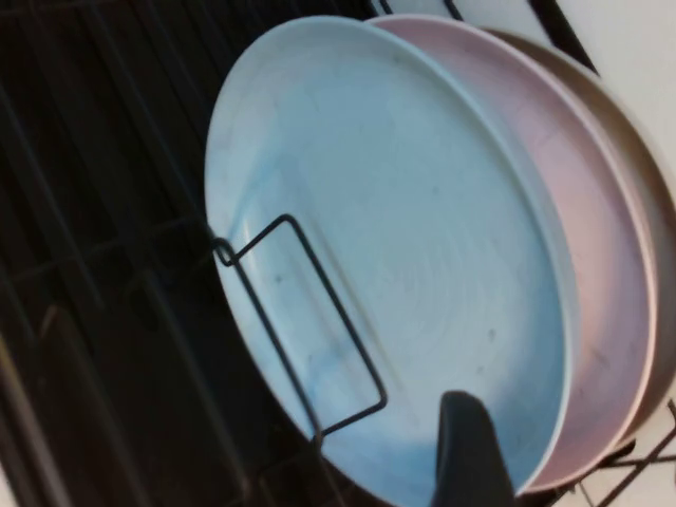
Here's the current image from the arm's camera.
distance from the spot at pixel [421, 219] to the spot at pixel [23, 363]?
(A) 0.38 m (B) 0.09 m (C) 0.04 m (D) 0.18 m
D
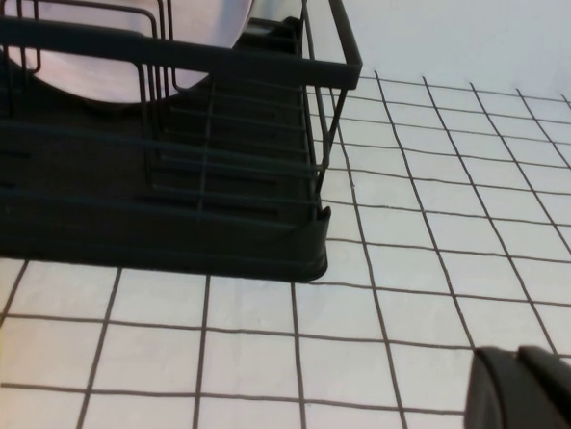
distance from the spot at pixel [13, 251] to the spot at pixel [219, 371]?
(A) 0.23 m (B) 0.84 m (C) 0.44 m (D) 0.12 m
D
